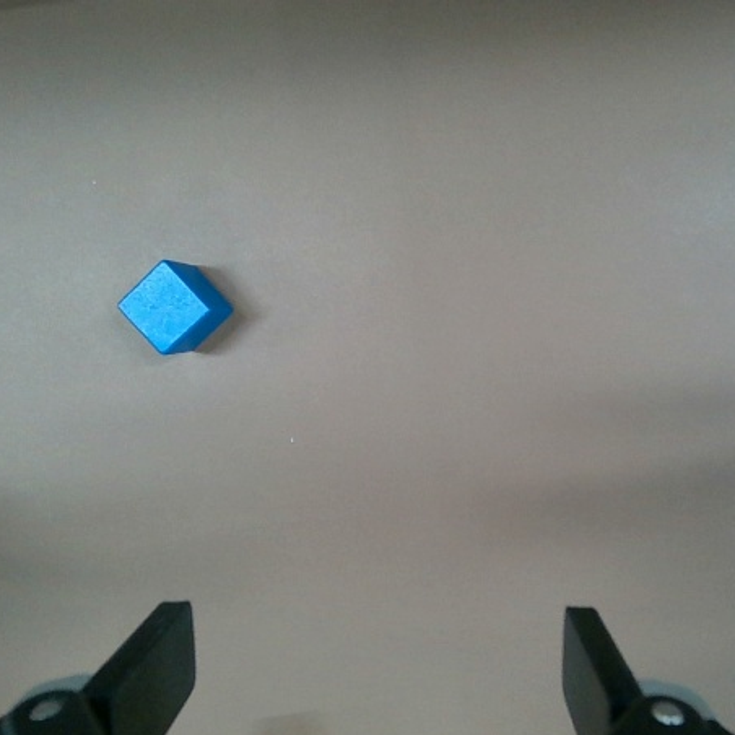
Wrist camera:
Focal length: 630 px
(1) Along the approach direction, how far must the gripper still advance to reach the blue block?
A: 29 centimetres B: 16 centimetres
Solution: A
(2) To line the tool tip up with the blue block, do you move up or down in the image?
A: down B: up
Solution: B
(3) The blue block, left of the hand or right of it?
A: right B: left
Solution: B
